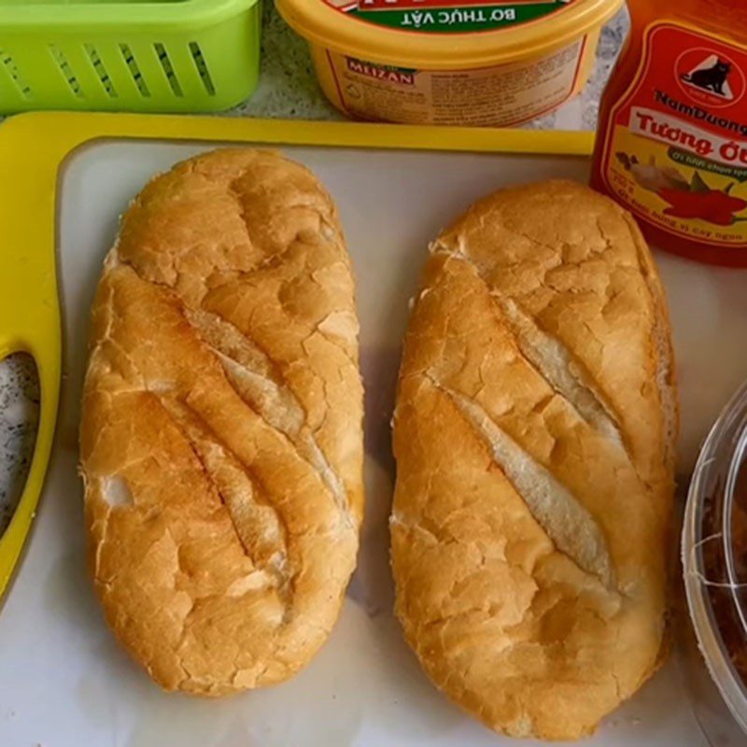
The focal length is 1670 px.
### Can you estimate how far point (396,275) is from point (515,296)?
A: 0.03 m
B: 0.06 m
B

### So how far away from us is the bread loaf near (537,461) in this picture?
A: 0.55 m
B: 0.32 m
A

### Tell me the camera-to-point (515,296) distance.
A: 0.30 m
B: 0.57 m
B

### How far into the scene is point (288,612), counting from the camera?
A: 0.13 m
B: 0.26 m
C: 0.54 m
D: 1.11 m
C

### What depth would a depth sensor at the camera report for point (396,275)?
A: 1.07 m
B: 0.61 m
B

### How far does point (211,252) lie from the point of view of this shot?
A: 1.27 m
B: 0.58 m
B

